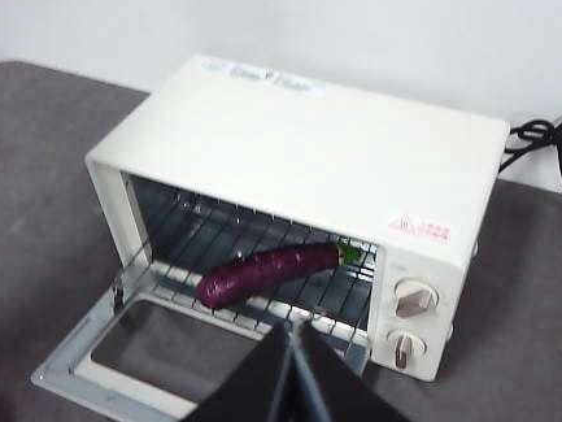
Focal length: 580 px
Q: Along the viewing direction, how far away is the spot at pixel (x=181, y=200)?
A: Approx. 0.712 m
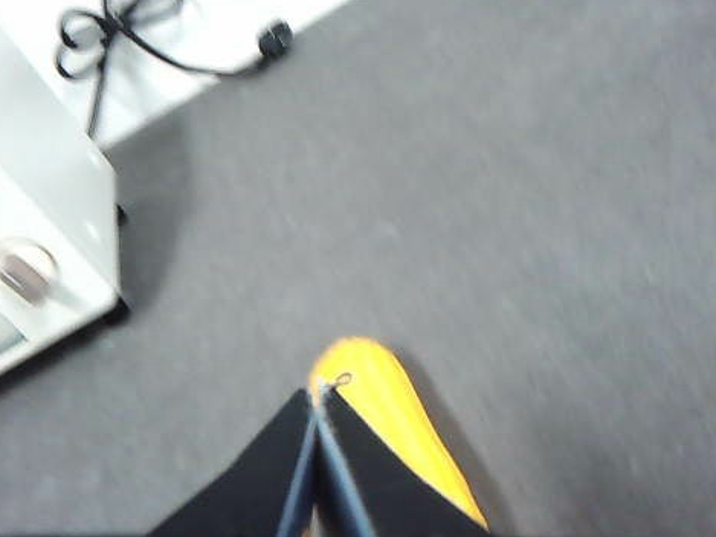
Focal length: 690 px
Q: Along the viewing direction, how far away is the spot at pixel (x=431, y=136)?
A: Approx. 0.480 m
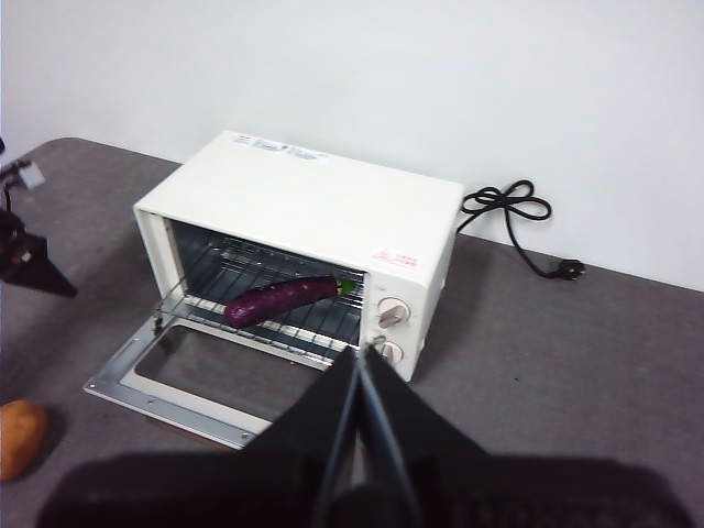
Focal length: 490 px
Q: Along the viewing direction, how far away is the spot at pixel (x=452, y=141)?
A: Approx. 0.813 m
